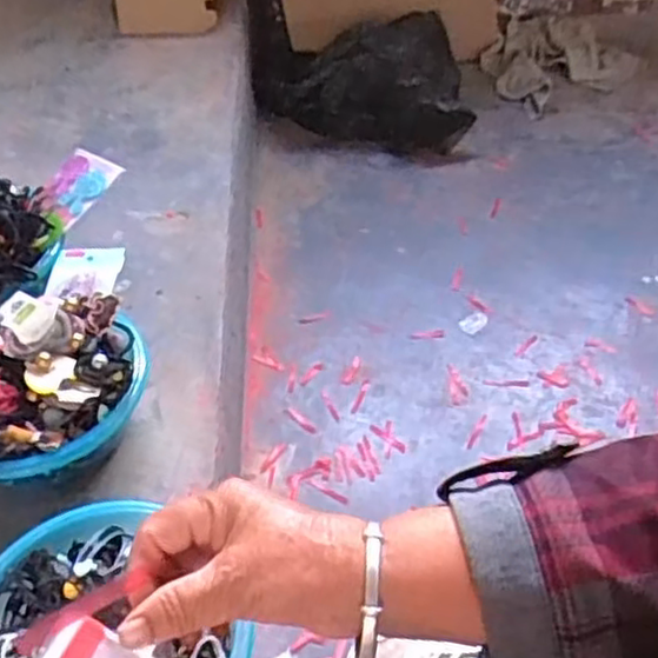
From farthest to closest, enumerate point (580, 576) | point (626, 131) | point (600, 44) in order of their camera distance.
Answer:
point (600, 44) → point (626, 131) → point (580, 576)

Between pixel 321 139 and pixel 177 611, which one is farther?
pixel 321 139

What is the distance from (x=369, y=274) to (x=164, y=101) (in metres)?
0.446

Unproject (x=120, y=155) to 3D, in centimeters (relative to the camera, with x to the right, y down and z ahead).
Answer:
(-32.1, -26.7, 125.1)

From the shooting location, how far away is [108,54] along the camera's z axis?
4.925 ft

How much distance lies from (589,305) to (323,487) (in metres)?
0.504

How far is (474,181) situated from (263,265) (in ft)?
1.371

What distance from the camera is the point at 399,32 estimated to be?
62.01 inches

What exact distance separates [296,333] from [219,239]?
20.9 cm

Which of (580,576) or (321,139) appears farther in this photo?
(321,139)

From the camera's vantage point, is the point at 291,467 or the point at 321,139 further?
the point at 321,139

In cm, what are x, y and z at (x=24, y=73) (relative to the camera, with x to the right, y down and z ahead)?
(-55.8, -46.8, 147.9)

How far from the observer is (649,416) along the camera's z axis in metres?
1.064

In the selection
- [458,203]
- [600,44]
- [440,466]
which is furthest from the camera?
[600,44]

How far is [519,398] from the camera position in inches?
43.63

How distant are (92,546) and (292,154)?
40.73 inches

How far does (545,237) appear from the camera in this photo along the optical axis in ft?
4.388

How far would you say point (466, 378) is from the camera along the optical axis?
3.728 feet

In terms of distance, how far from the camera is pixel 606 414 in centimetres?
107.5

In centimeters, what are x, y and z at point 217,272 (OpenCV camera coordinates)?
(-14.0, -7.1, 102.0)

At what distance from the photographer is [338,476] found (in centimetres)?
102.8

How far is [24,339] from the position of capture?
2.594 ft

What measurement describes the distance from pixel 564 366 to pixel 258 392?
42.4 centimetres
